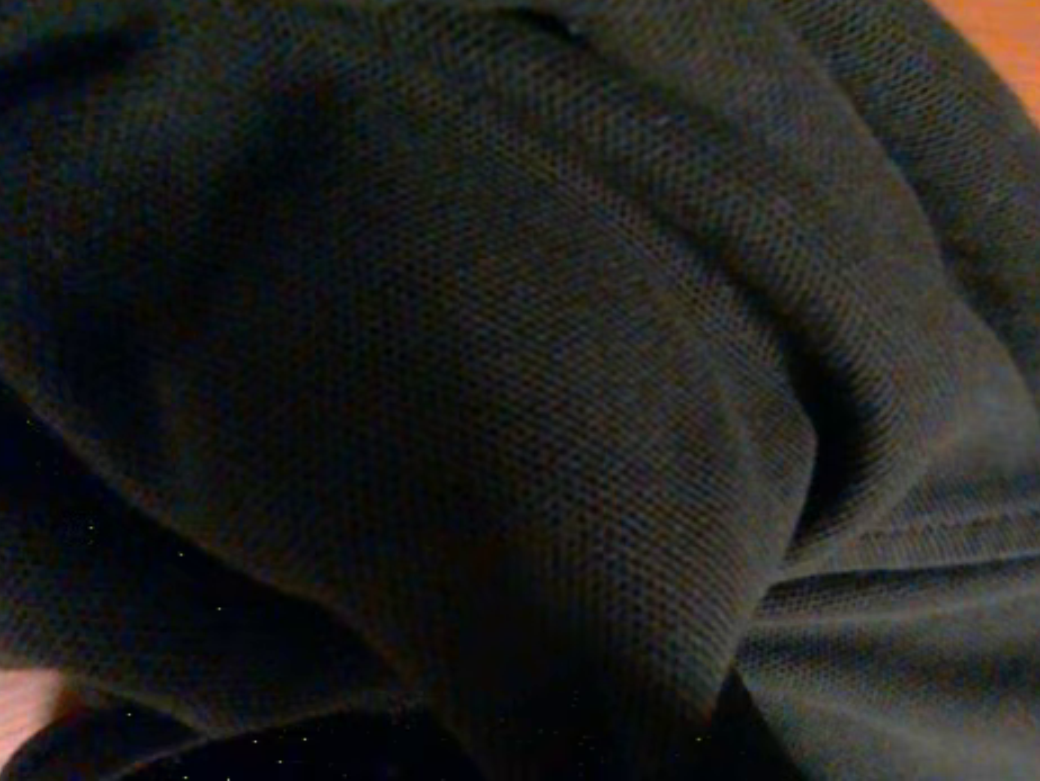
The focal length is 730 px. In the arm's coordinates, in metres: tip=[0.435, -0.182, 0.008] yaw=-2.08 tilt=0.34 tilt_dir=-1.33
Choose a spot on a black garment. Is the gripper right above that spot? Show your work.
Black garment: pixel (545, 367)
Going straight down, the gripper lands at: (572, 592)
Offset right in the picture ≈ -0.007 m
Offset up in the picture ≈ 0.036 m
Picture right, in the arm's axes = (cos(yaw), sin(yaw)) = (cos(-2.08), sin(-2.08)) = (-0.487, -0.873)
Picture up, in the arm's axes = (-sin(yaw), cos(yaw)) = (0.873, -0.487)
Move = offset right × picture right + offset up × picture up = -0.007 × (-0.487, -0.873) + 0.036 × (0.873, -0.487) = (0.035, -0.011) m
Goal = tip + move = (0.435, -0.182) + (0.035, -0.011) = (0.470, -0.193) m
Length of the move = √(0.035² + (-0.011)²) = 0.037 m
Lined up (within 0.02 m)? 0.037 ≥ 0.02, so no
